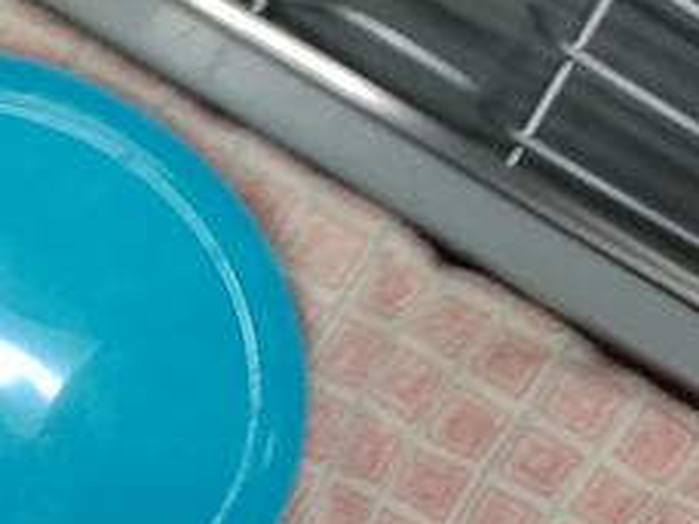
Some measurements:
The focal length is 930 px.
Can you tell how far point (x=550, y=265) is from the camera (inches)? Tell me briefly. -> Estimated at 9 inches.
Can you tell how far point (x=130, y=246) is from the camera (inches)? Tell me briefly. -> Estimated at 10 inches.
Can you tell how far point (x=663, y=62) is from the camera (inches)? Tell me briefly. -> Estimated at 12 inches.
Can you tell how far point (x=464, y=105) is from the camera (inches)? Tell me briefly. -> Estimated at 12 inches.
Can you tell how far point (x=277, y=170) is from the camera (inches)? Tell me briefly. -> Estimated at 10 inches.
Can you tell how far point (x=35, y=329) is from the camera (inches)? Tell me briefly. -> Estimated at 10 inches.
